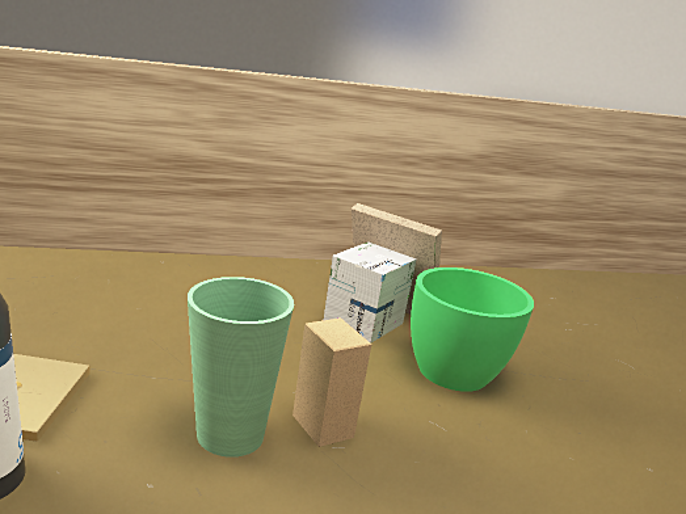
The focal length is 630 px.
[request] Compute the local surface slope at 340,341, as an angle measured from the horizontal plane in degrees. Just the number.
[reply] 1
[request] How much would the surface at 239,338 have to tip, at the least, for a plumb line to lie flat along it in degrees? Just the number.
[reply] 5
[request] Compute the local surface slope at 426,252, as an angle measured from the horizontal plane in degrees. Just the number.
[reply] 70
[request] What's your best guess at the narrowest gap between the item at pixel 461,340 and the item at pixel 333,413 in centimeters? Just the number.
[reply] 9
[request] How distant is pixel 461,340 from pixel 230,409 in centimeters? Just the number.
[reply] 20
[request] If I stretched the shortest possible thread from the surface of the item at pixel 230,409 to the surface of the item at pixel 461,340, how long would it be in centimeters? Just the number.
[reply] 14
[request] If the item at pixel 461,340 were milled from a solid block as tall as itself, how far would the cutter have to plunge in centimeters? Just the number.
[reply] 8
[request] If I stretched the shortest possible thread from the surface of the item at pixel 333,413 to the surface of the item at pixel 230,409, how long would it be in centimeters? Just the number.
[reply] 2
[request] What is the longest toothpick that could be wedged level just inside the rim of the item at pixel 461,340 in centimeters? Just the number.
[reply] 9
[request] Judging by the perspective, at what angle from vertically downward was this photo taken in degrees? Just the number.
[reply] 69
